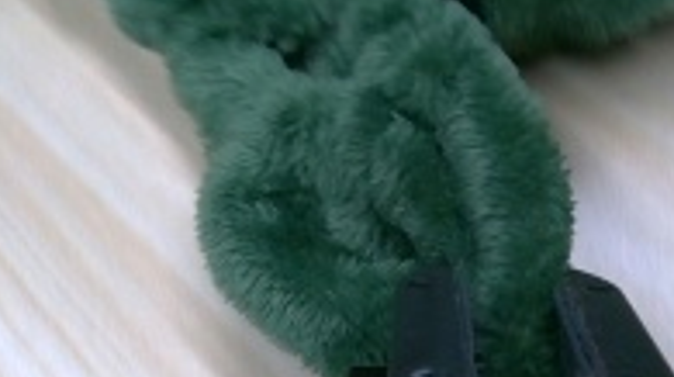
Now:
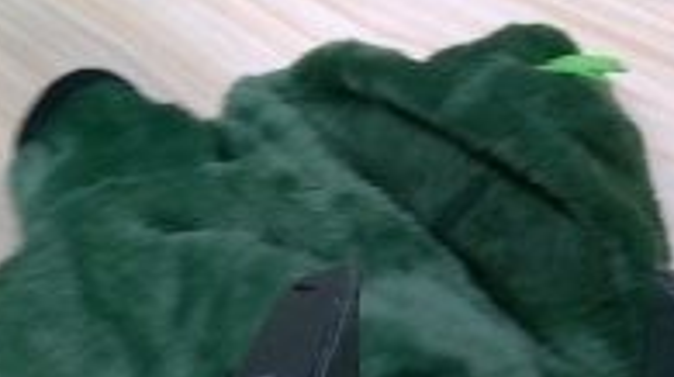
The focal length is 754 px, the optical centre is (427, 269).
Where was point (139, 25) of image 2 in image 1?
out of view
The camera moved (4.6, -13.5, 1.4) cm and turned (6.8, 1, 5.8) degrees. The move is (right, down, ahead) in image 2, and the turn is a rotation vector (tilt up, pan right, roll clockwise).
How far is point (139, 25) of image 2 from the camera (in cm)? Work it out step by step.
Match in image 1: out of view, so can't triangulate
Depth by eye ~ 26.5 cm
